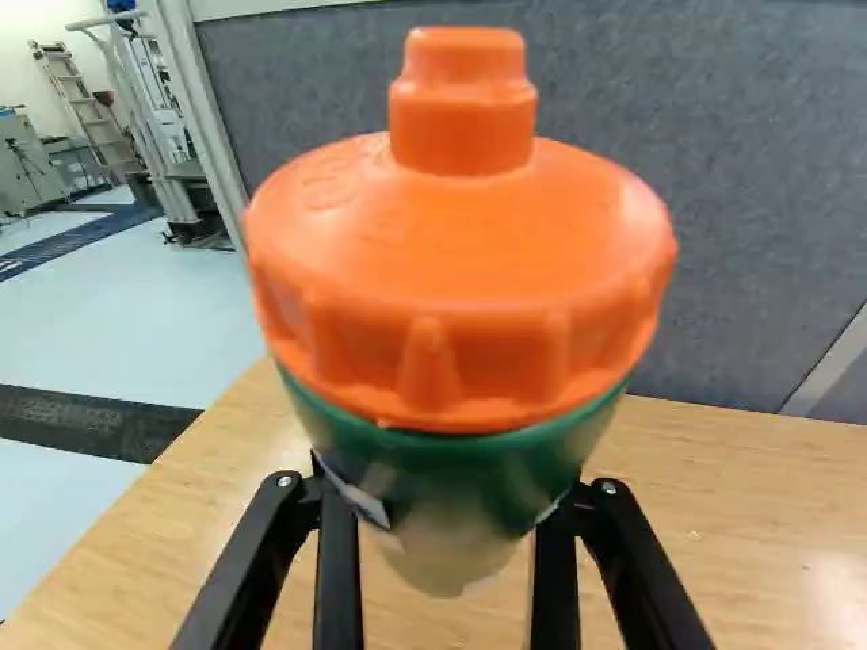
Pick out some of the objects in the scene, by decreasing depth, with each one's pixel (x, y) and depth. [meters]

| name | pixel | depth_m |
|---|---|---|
| white metal frame | [172, 195] | 2.430 |
| gray fabric partition | [748, 118] | 0.304 |

